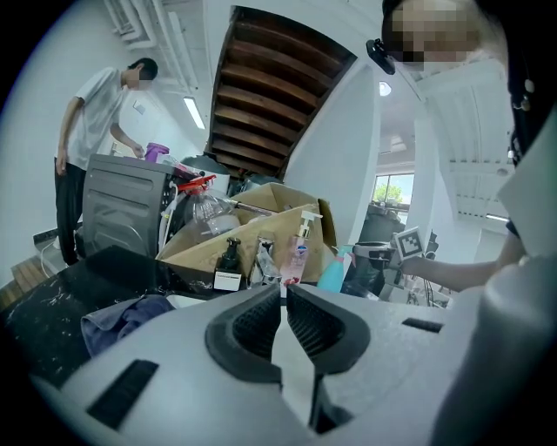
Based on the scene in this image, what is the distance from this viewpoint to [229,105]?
126.5cm

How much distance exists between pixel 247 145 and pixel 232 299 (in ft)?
7.037

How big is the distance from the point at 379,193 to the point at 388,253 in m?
4.952

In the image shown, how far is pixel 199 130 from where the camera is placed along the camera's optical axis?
2514mm

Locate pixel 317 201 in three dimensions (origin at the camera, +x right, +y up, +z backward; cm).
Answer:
(11.1, 5.9, -38.0)

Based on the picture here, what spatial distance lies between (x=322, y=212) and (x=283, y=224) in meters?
0.128

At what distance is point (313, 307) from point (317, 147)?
5.422 feet

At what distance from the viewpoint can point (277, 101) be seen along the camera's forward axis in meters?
1.238

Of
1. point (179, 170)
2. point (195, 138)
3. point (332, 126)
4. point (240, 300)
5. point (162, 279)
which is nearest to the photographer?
point (240, 300)

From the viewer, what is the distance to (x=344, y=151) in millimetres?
950

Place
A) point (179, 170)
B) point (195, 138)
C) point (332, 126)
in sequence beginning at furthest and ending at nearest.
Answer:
point (195, 138), point (332, 126), point (179, 170)

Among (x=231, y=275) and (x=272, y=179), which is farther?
(x=272, y=179)

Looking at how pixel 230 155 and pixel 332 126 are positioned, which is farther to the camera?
pixel 230 155

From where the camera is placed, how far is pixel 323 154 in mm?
1243

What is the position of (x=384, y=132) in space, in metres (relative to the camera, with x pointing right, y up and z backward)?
(2.909, 2.477, -2.661)

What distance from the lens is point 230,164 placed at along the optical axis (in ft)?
6.393

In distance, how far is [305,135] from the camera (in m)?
1.706

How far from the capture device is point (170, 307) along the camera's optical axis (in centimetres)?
20.4

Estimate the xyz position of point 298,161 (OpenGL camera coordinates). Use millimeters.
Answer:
(280, 876, -1806)

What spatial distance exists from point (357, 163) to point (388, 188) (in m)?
4.241

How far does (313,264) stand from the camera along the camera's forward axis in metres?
0.451

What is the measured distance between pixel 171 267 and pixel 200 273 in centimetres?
8.9

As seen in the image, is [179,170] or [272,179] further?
[272,179]
